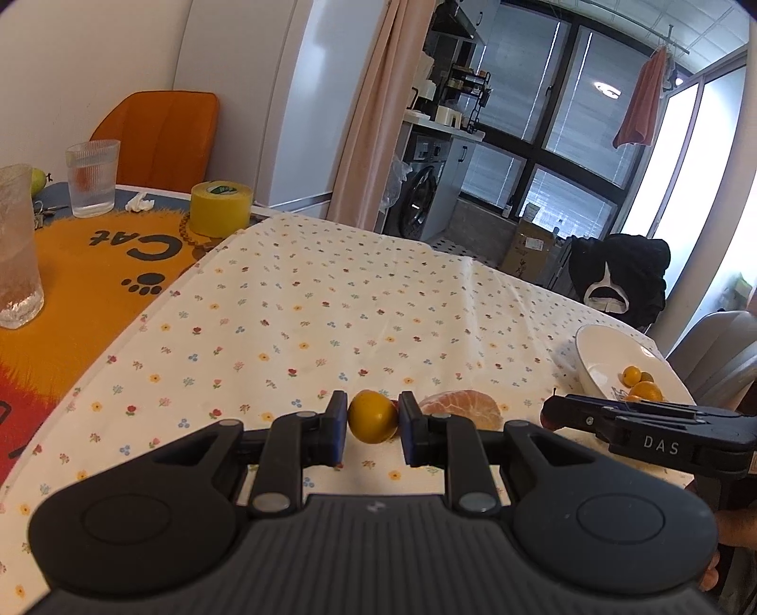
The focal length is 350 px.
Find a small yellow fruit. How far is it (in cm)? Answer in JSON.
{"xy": [372, 413], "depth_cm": 13.4}
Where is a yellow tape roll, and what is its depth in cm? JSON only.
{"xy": [219, 206], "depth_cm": 37.1}
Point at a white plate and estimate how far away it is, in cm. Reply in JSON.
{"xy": [608, 351], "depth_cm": 36.6}
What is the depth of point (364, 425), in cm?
13.3
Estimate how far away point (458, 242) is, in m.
2.814
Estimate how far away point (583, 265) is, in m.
1.096
